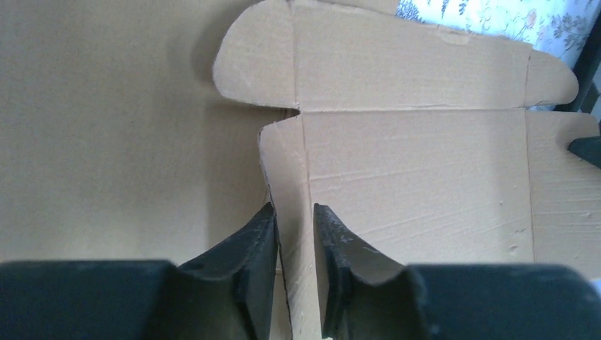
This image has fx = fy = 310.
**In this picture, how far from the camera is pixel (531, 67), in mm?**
290

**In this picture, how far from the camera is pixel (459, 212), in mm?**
246

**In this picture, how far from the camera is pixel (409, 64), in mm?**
207

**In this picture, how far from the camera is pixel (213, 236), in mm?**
175

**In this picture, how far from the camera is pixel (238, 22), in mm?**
146

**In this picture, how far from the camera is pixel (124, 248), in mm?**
153

